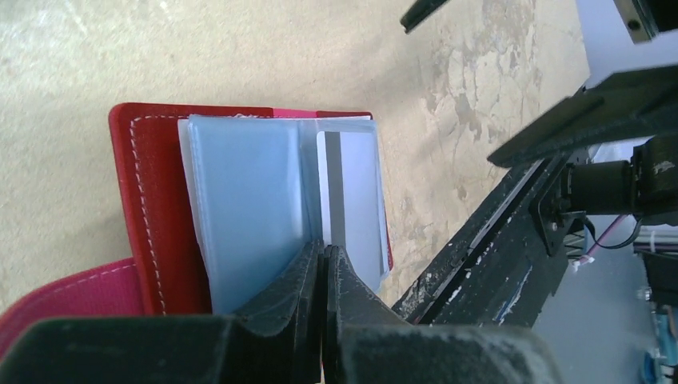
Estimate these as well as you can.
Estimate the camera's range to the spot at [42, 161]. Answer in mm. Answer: 121 millimetres
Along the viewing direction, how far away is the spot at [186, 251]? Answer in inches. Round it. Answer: 4 inches
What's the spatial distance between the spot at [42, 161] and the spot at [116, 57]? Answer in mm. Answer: 49 millimetres
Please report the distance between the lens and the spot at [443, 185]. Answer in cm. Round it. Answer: 28 centimetres
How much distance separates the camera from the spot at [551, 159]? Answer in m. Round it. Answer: 0.42 metres
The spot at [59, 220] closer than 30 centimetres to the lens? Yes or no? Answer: yes
